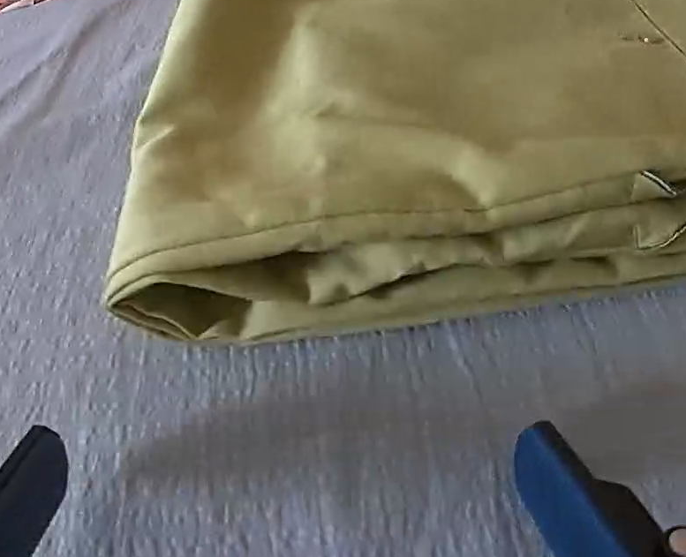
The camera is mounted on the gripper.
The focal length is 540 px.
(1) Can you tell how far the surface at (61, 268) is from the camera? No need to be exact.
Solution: 15 centimeters
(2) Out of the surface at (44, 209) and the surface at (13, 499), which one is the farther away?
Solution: the surface at (44, 209)
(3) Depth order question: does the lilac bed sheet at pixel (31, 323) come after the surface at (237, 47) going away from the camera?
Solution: no
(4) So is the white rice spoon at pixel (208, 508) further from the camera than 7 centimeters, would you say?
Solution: I can't see the white rice spoon here.
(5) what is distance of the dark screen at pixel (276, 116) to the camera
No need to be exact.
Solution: I'd need a view that shows the dark screen, and this one doesn't.
